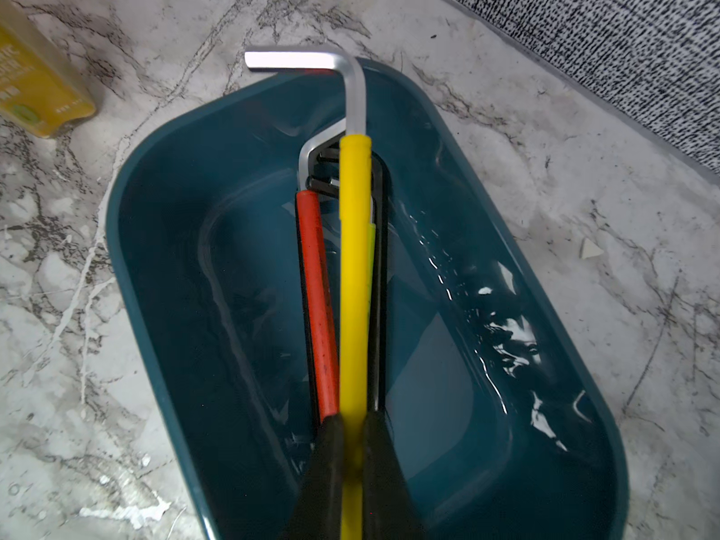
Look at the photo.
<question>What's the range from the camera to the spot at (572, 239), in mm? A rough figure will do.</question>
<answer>Around 221 millimeters.</answer>
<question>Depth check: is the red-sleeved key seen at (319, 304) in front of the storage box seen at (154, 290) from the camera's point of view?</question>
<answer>no</answer>
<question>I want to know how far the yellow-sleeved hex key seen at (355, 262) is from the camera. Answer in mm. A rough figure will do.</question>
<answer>85 millimeters or so.</answer>
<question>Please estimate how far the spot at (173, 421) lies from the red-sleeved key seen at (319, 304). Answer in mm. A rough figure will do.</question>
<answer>Just about 83 millimeters.</answer>
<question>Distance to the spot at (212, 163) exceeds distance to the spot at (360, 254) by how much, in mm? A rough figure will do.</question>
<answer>Estimated 89 millimeters.</answer>
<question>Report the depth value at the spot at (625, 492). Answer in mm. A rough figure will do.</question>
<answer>Roughly 127 millimeters.</answer>
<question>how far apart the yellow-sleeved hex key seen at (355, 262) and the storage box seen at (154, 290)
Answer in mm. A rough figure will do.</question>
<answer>That's roughly 108 millimeters.</answer>
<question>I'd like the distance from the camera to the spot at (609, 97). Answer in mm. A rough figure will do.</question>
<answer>About 229 millimeters from the camera.</answer>
